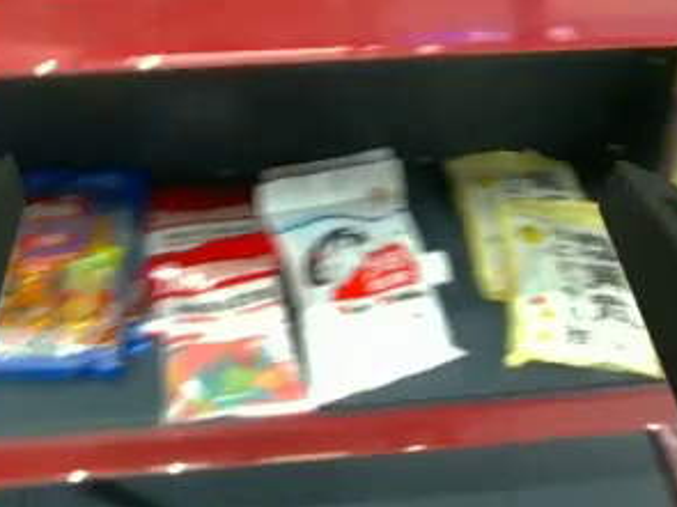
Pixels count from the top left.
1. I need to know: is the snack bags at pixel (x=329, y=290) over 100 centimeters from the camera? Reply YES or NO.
NO
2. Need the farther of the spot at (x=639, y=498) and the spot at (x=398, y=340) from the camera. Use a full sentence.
As for the spot at (x=639, y=498) and the spot at (x=398, y=340), the farther away is the spot at (x=639, y=498).
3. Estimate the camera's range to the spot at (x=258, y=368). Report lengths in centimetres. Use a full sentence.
The range from the camera to the spot at (x=258, y=368) is 63.8 centimeters.
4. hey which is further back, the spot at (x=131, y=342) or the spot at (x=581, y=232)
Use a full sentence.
Of the spot at (x=131, y=342) and the spot at (x=581, y=232), the one with the larger depth is the spot at (x=581, y=232).
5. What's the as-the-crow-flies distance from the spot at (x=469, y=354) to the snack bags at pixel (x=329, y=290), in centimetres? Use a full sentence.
The actual distance between the spot at (x=469, y=354) and the snack bags at pixel (x=329, y=290) is close to 13.7 centimeters.
